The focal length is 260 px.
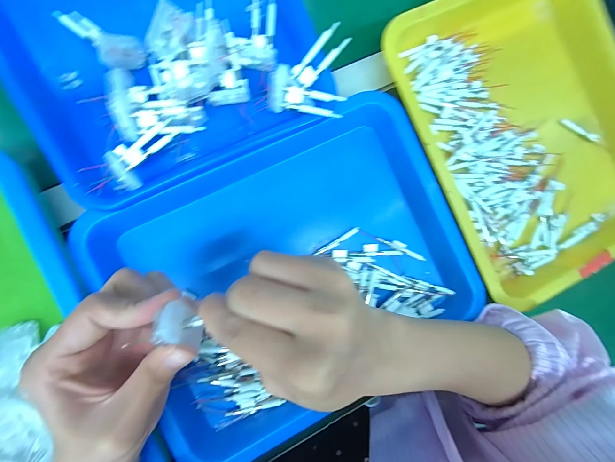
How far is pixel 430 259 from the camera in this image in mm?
293

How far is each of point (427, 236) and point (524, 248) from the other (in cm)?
12.1

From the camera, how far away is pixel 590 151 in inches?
12.80

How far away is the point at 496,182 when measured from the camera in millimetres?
294

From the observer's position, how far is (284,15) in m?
0.246

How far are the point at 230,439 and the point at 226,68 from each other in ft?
1.128

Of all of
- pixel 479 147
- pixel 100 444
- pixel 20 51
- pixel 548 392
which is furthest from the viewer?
pixel 479 147

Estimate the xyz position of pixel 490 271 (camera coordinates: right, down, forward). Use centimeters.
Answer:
(19.4, 4.3, 27.7)

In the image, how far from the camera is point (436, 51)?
0.930 feet

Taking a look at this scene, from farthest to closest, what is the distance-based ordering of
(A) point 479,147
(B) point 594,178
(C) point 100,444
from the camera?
(B) point 594,178
(A) point 479,147
(C) point 100,444

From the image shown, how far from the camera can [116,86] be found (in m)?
0.219

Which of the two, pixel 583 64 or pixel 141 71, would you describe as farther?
pixel 583 64

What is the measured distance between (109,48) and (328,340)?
0.278 metres

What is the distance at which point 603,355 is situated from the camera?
0.205m

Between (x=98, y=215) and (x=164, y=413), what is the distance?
0.600ft

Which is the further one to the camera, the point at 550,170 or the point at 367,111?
the point at 550,170

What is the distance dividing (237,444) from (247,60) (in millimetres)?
359

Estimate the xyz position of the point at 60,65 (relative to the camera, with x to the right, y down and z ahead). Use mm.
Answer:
(-215, -144, 227)

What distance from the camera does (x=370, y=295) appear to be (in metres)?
0.272

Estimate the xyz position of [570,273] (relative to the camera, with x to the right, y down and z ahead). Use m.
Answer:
(0.288, 0.046, 0.287)

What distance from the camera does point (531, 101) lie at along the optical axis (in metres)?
0.357

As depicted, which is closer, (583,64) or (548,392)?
(548,392)

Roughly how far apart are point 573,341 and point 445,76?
27.8cm
